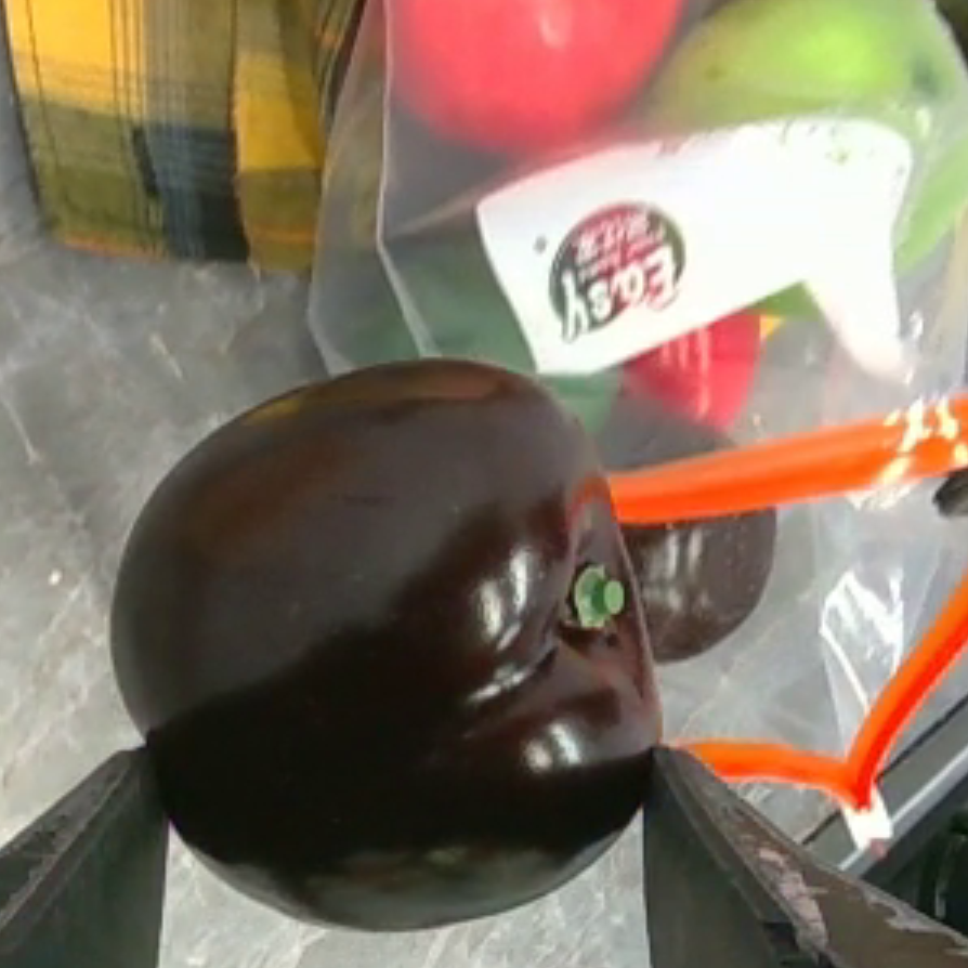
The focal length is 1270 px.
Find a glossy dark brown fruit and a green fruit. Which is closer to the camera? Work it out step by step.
Glossy dark brown fruit: at (384, 674), depth ≈ 12.4 cm
Green fruit: at (862, 47), depth ≈ 27.9 cm
Compare the depths: 12.4 < 27.9
Closer to the camera: glossy dark brown fruit
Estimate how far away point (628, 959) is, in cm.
41.0
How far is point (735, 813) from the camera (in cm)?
11.9
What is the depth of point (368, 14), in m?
0.293
